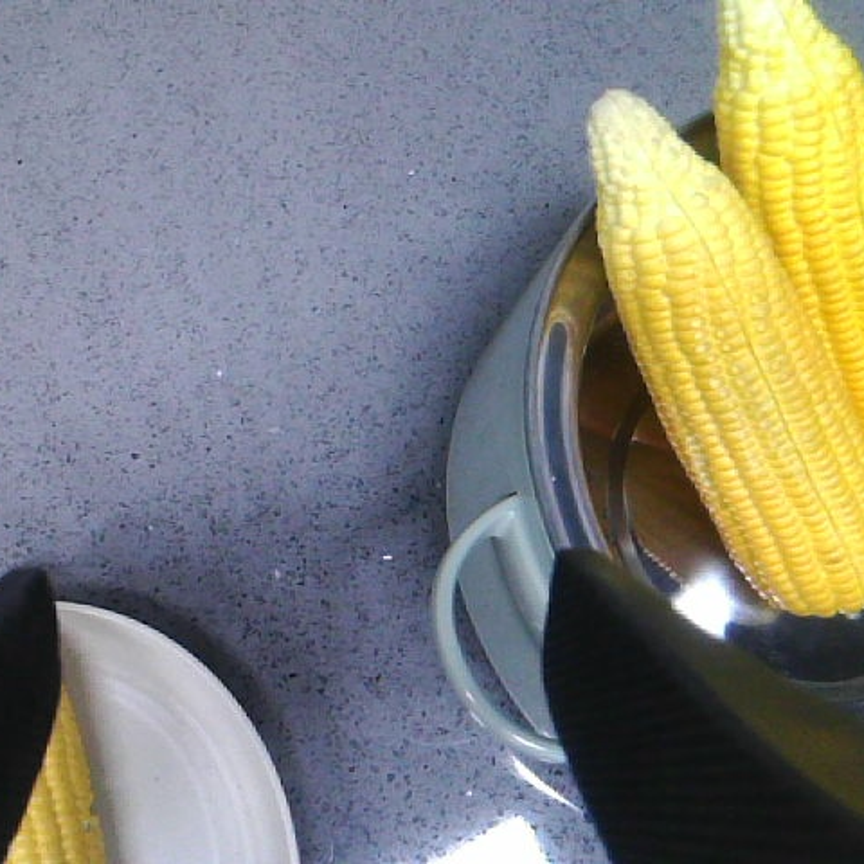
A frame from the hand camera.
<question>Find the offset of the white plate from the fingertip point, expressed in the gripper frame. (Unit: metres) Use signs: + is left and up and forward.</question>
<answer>(0.040, -0.185, 0.157)</answer>
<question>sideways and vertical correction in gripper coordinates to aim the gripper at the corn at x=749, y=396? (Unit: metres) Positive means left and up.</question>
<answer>(-0.130, -0.023)</answer>
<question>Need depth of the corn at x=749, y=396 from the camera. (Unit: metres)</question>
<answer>0.258</answer>
